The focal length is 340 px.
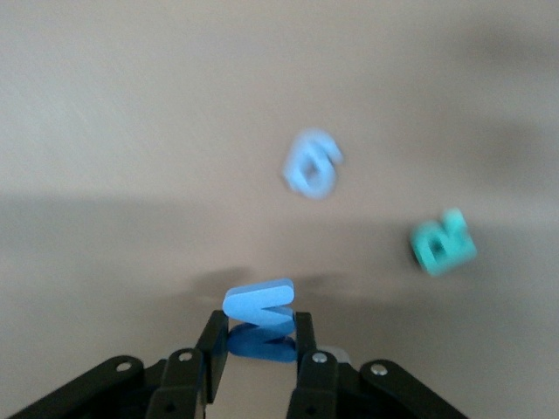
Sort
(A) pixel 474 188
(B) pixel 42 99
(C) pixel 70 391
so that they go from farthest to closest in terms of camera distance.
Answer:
(A) pixel 474 188 → (B) pixel 42 99 → (C) pixel 70 391

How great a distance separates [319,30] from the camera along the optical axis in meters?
0.193

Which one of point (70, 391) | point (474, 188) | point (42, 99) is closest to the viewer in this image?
point (70, 391)

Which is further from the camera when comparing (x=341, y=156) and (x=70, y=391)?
(x=341, y=156)

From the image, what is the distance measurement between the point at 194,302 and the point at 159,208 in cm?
6.0

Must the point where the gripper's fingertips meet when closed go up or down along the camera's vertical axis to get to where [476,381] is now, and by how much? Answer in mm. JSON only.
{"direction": "down", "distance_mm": 49}

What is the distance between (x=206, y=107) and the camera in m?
0.192

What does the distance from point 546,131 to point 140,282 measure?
0.873 feet

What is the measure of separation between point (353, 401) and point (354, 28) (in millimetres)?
190

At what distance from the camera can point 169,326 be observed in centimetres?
20.2

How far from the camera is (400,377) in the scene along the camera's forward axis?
105 millimetres

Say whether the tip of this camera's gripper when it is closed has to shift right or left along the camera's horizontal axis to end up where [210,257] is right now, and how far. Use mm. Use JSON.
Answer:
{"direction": "left", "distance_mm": 32}

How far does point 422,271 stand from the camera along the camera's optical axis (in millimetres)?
212

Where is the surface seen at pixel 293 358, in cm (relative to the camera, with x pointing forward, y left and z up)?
(15.3, -0.5, -6.6)

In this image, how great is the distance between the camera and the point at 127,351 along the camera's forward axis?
7.92 inches

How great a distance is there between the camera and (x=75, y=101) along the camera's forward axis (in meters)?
0.185

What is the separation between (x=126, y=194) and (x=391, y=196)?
156mm

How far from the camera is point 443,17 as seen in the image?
0.651 ft

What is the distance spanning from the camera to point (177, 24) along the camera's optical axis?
186mm

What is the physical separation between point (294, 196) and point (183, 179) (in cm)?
6.5

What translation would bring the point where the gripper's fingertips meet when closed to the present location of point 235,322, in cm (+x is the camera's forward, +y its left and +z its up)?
(3.2, 1.7, -0.1)

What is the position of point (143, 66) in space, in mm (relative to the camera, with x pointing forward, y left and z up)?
(186, 77, 81)

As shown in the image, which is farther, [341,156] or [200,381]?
[341,156]

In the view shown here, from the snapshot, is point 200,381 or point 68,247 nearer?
point 200,381

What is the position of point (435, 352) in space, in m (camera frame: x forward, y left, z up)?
(0.218, -0.099, -0.090)

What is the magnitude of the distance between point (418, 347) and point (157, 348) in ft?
0.537

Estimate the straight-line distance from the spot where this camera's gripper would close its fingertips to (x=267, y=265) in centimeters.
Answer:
5.0
